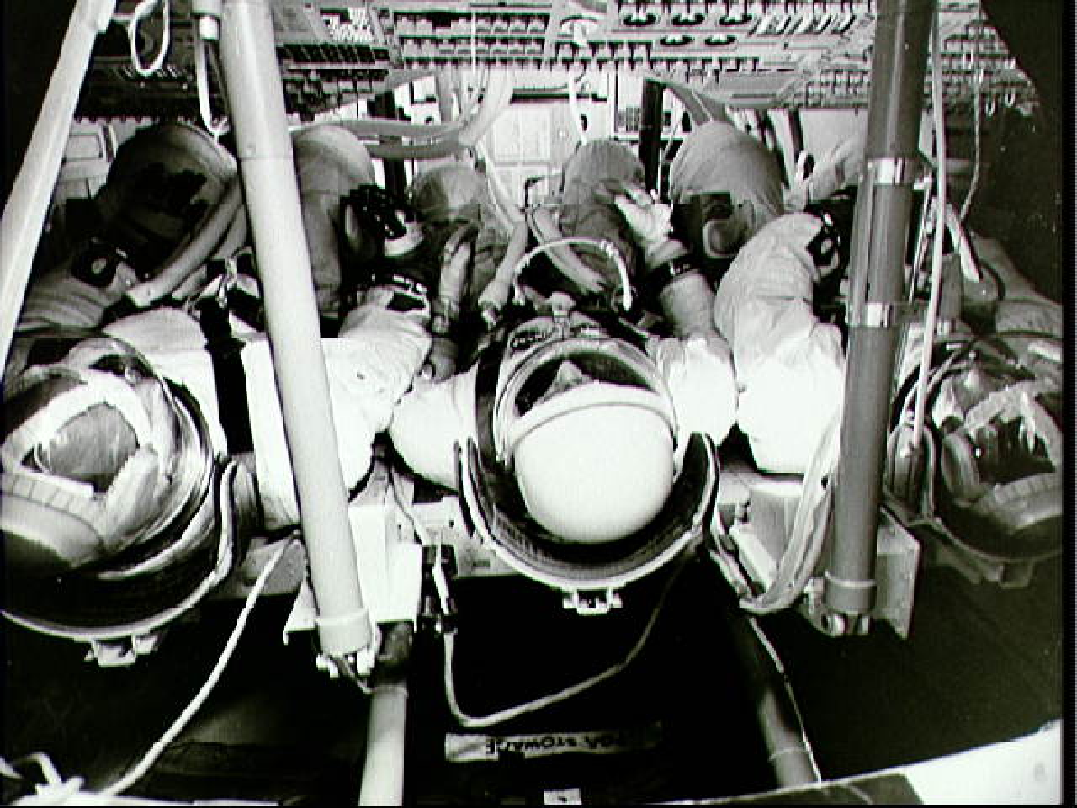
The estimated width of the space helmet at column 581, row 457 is 0.3 m.
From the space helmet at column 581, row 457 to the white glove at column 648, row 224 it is 0.8 m.
